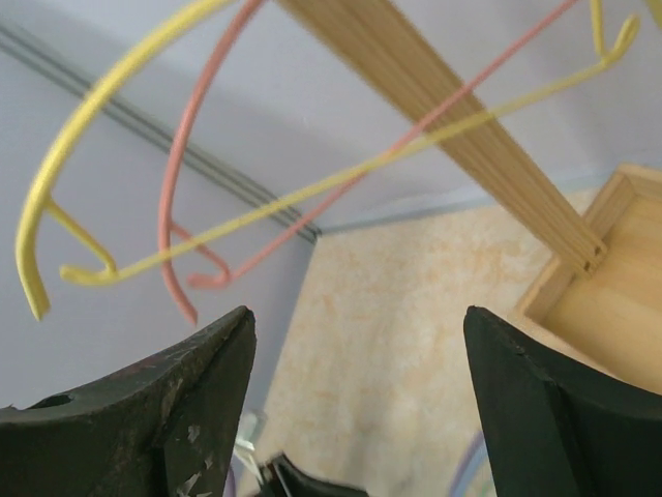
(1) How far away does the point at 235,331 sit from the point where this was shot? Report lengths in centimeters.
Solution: 12.6
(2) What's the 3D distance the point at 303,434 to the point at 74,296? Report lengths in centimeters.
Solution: 42.1
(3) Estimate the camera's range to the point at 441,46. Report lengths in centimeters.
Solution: 50.4
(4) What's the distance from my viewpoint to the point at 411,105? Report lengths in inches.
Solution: 12.7
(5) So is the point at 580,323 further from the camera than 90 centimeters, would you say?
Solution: No.
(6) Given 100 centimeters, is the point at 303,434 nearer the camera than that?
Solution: Yes.
